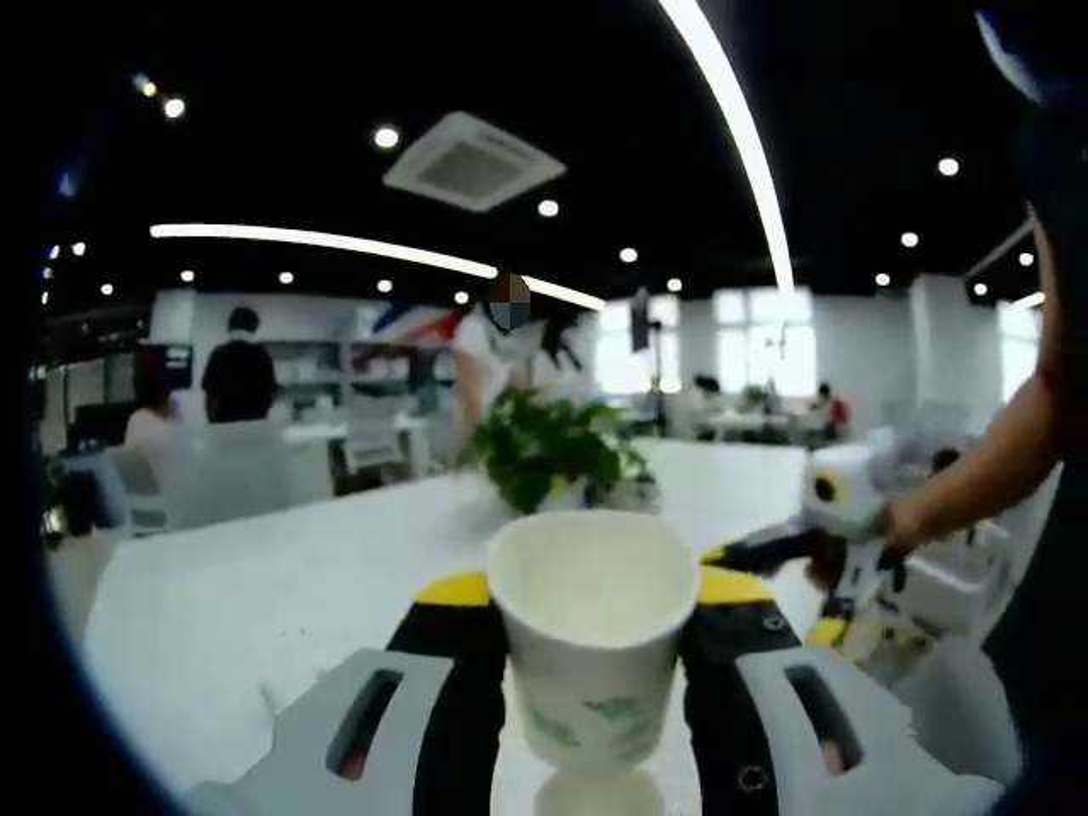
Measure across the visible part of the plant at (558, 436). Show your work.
True size ~ 20.0 cm
Opposite edges: (547, 494), (565, 401)
Size in pixels = sqrt((565 - 547)**2 + (494 - 401)**2) = 95 px
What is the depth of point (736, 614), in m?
0.08
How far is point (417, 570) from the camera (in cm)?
56.1
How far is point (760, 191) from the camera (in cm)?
207.8
